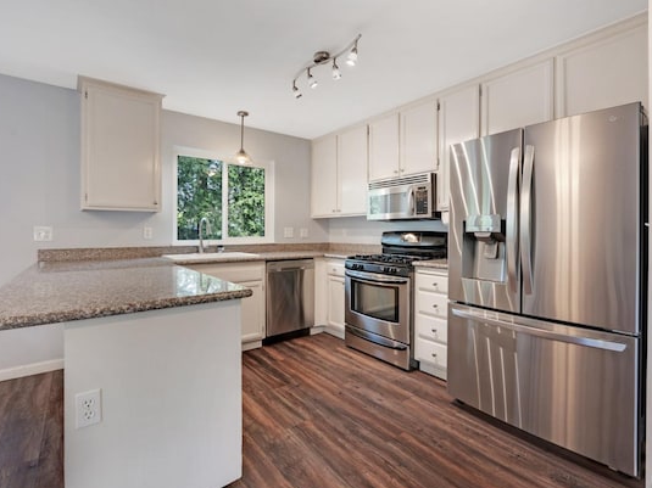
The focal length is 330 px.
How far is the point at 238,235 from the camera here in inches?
150

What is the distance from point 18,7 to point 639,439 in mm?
3850

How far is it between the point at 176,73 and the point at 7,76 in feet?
4.47

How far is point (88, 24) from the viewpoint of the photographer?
1.83 metres

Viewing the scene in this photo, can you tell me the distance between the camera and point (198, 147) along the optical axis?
11.3ft

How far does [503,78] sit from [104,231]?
3544 millimetres

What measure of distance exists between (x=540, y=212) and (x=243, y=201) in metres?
2.97

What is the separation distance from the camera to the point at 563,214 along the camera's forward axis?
181cm

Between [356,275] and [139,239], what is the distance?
2.15 m

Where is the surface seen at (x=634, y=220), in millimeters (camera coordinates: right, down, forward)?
(1413, -108, 1610)

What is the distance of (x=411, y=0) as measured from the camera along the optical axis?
175cm

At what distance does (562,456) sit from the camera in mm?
1850

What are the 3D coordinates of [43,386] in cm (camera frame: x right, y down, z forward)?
(-217, 110, 237)

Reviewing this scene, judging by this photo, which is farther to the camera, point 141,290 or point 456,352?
point 456,352

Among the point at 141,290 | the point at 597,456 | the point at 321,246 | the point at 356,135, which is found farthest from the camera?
the point at 321,246

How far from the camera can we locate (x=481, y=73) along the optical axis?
259 cm

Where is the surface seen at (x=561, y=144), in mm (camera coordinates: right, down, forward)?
(1235, -530, 1811)

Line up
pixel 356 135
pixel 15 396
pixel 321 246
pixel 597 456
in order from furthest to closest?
pixel 321 246, pixel 356 135, pixel 15 396, pixel 597 456

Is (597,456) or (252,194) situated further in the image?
(252,194)

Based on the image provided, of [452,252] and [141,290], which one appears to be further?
[452,252]

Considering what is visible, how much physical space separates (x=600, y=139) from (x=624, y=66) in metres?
0.73

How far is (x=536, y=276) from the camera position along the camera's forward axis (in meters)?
1.91

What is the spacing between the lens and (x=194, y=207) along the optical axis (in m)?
3.48
